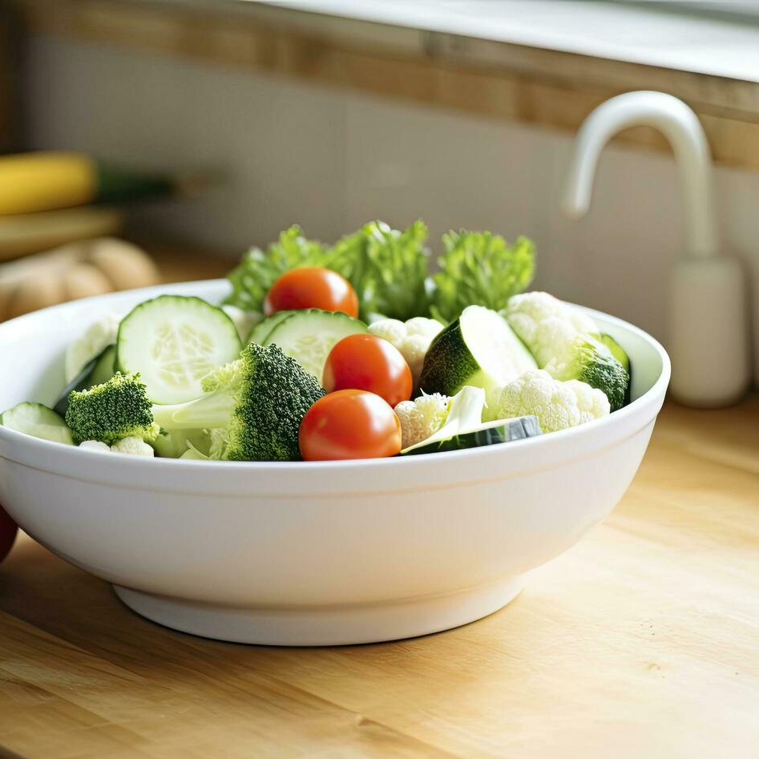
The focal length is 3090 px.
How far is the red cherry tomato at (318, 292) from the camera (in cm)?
128.1
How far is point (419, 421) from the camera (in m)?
1.17
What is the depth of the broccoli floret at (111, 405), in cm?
117.8
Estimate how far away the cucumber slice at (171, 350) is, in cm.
122.8
